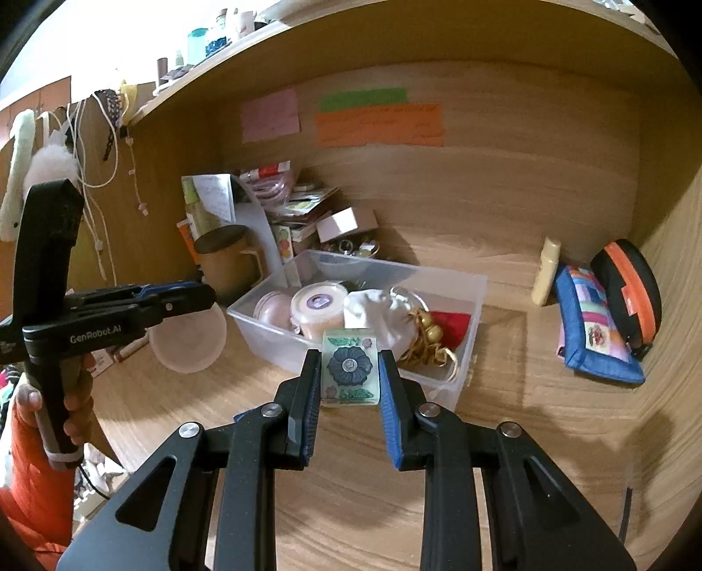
Q: Tell me the distance from the camera to the spot at (245, 114). Use centimetres. Return JSON.
A: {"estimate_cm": 43.1}
Q: Tell me the distance from the camera to the spot at (265, 385). Use centimetres. Return JSON.
A: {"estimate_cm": 29.1}
Q: Tell me the distance from the camera to the spot at (539, 214). Use centimetres. Return JSON.
A: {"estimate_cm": 31.0}
Q: Tell me the distance from the camera to the spot at (195, 201). Use centimetres. Return JSON.
A: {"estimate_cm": 40.1}
